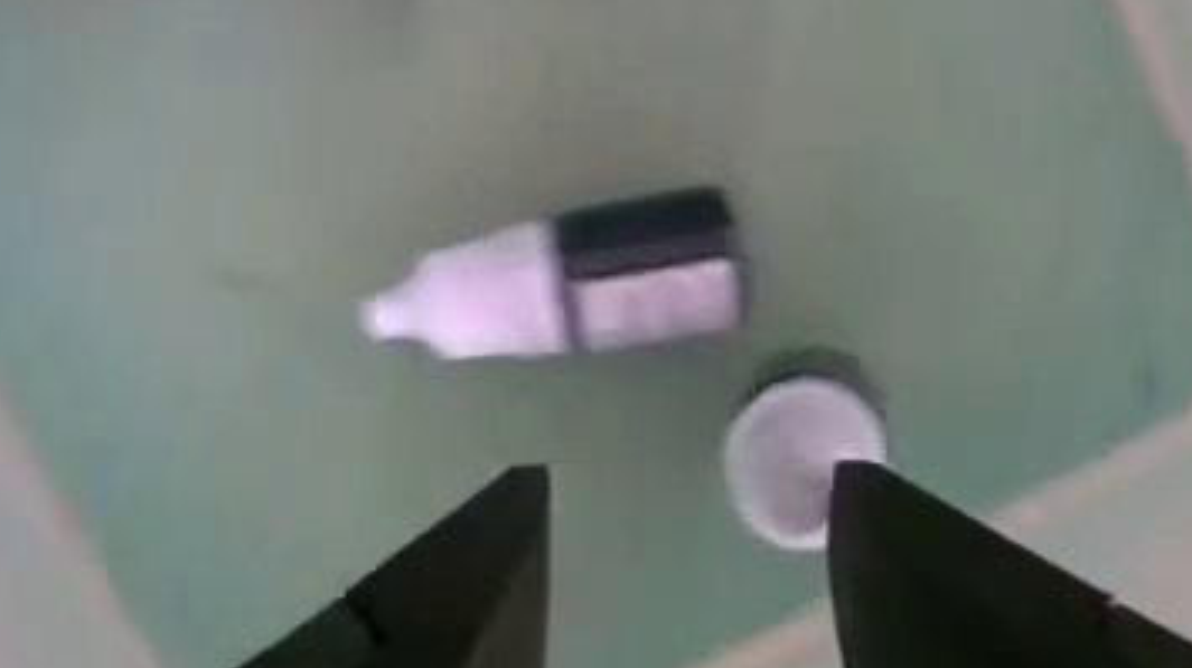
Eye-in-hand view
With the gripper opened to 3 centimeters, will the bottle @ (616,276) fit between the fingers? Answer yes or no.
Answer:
Yes
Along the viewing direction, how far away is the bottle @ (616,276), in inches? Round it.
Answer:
5 inches
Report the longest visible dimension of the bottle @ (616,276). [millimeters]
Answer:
52 millimeters
